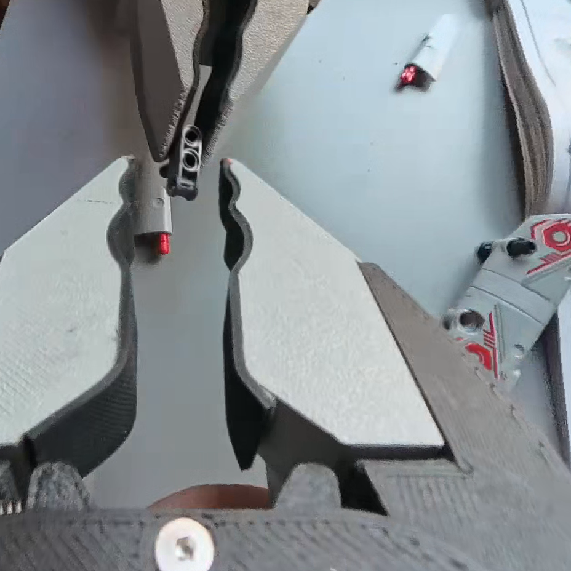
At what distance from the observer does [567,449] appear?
20.0 centimetres

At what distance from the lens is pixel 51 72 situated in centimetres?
19.6

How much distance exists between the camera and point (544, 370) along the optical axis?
20.8cm

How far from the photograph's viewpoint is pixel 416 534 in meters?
0.060

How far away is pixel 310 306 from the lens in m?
0.089

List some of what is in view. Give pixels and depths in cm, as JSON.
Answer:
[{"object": "black connector", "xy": [189, 164], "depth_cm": 14.9}]
